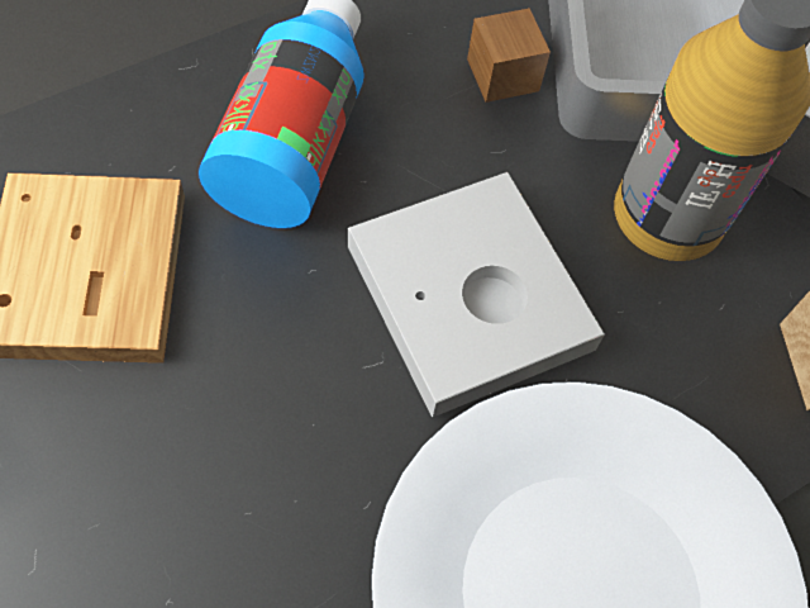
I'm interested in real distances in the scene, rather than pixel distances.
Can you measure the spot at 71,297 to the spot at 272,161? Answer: Approx. 0.11 m.
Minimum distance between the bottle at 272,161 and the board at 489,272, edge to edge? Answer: Approx. 0.02 m.
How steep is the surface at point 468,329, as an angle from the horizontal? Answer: Approx. 0°.
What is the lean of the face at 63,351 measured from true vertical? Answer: Approx. 2°.
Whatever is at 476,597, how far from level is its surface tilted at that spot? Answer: Approx. 0°.
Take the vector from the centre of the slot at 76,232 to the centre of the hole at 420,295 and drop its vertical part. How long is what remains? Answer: Approx. 0.17 m.
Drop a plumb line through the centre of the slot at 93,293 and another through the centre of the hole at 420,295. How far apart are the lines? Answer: Approx. 0.16 m.
